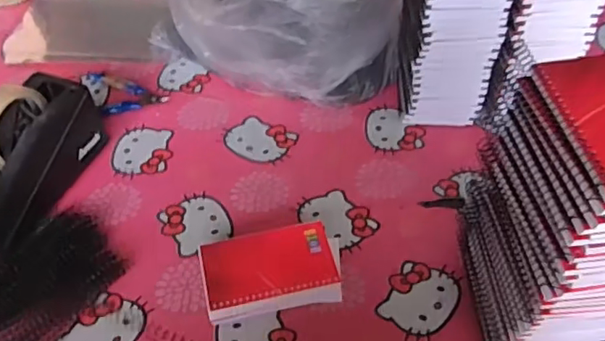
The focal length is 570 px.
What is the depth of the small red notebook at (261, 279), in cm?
58.9
